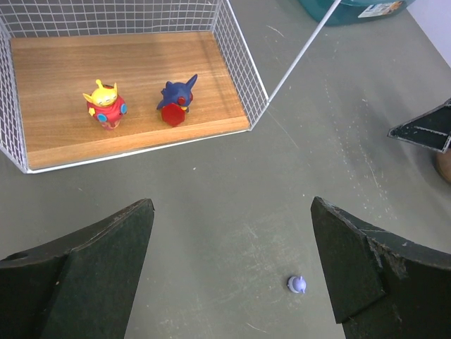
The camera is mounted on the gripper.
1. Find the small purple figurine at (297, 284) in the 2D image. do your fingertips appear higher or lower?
Higher
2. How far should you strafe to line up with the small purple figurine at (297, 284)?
Right by 3.3 inches
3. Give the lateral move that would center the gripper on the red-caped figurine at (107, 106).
Left by 5.5 inches
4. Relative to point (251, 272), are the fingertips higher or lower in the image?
Higher
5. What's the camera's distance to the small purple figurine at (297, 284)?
13.5 inches
